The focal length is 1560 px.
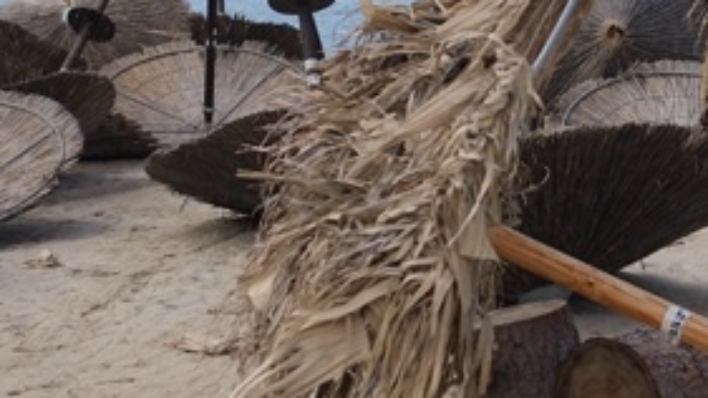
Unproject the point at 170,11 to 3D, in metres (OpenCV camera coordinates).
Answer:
(-1.39, -1.43, 12.03)

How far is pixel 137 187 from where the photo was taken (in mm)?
8650

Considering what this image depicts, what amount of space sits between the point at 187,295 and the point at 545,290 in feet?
5.60

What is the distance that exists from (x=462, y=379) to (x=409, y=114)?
61 centimetres

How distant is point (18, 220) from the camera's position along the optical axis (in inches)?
306

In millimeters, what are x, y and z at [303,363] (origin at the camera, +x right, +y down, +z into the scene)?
(-95, 317, 3037)

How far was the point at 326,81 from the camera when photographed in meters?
3.63

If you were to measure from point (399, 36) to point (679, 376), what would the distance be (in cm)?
106

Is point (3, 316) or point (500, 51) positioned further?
point (3, 316)

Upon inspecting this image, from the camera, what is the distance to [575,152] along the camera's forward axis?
4.49 metres

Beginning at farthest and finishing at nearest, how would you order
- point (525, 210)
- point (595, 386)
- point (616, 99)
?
point (616, 99) > point (525, 210) > point (595, 386)

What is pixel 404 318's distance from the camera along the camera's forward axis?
297 centimetres

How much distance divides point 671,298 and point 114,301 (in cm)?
205

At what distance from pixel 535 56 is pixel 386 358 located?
79 centimetres

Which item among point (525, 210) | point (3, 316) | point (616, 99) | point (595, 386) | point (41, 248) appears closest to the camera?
point (595, 386)

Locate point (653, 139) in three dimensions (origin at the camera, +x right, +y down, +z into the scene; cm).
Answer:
(89, -18, 459)

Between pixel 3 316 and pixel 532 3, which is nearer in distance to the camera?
pixel 532 3

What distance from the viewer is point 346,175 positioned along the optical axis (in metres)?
3.26

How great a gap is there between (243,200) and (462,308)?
13.1 feet

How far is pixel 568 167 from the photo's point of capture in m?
4.53

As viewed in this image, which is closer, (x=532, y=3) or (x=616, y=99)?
(x=532, y=3)

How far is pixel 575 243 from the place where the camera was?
4.94 meters

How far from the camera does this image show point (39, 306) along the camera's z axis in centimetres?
587
